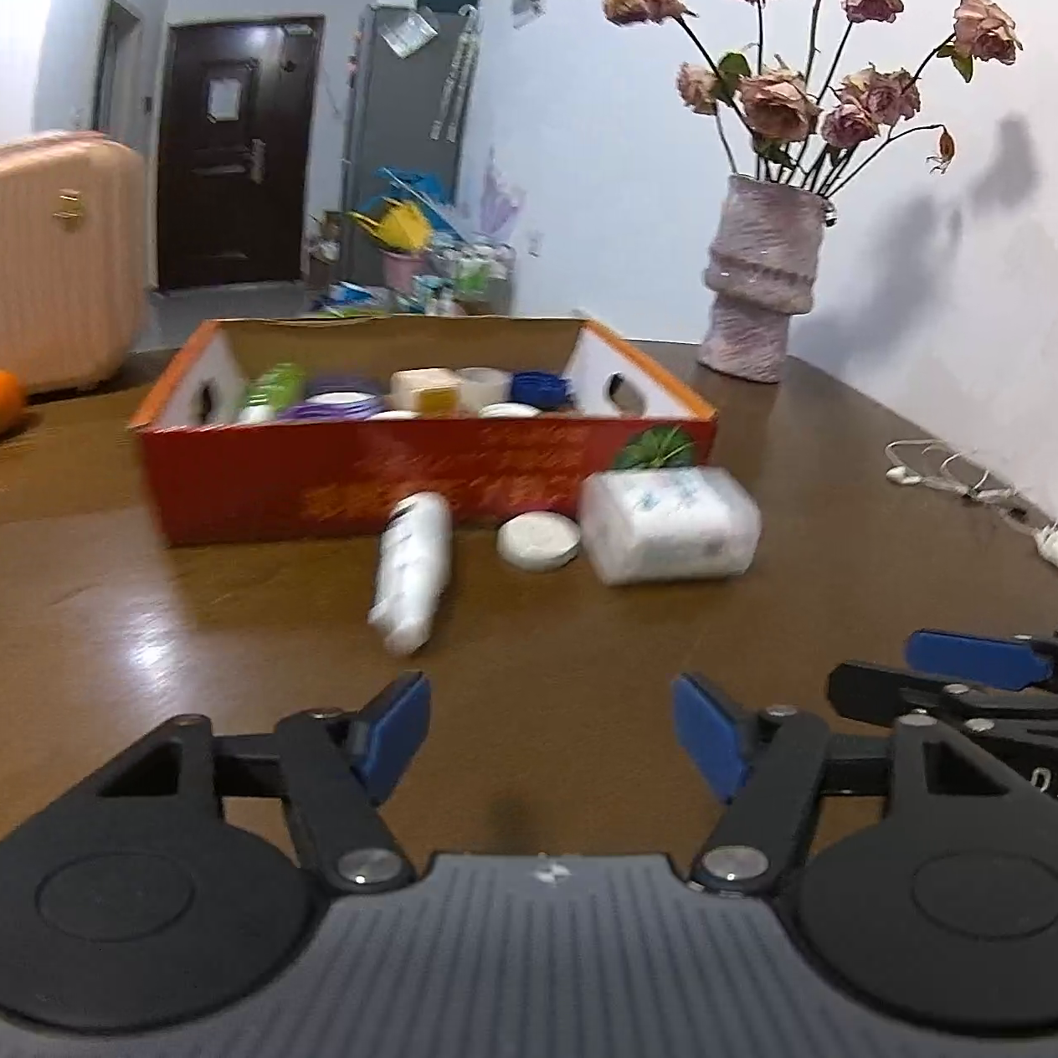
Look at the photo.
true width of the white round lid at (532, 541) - 1.7 inches
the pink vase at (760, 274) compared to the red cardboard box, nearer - the red cardboard box
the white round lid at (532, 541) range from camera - 13.0 inches
